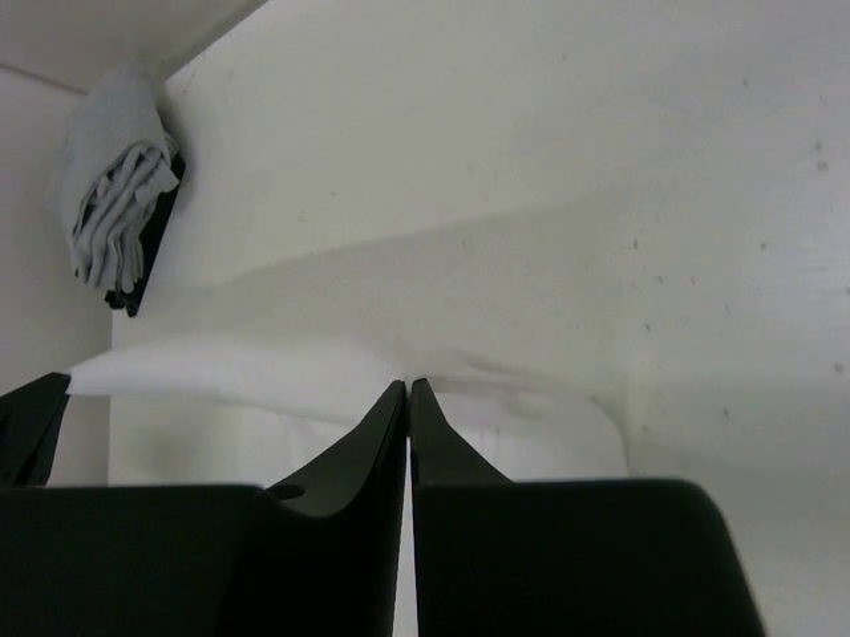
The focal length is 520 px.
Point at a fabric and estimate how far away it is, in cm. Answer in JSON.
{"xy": [113, 165], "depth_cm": 50.5}
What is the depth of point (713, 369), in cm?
22.4
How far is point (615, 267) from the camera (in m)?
0.254
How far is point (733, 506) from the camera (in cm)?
21.7
